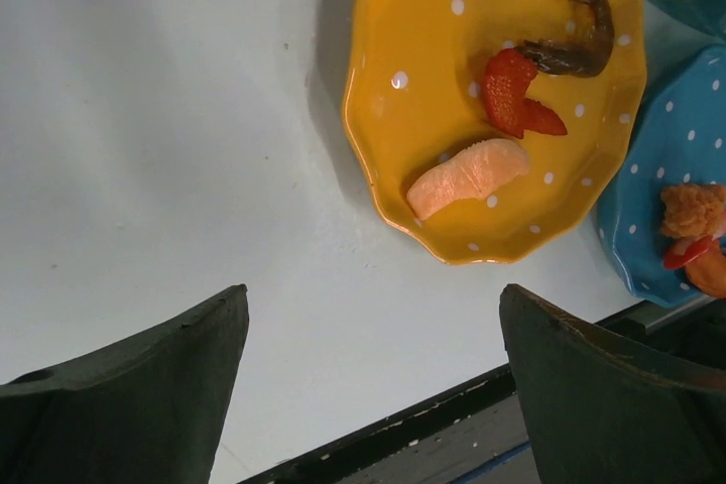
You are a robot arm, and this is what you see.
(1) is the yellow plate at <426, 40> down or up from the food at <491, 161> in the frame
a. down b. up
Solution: b.
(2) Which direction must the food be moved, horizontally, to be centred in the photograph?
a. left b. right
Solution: a.
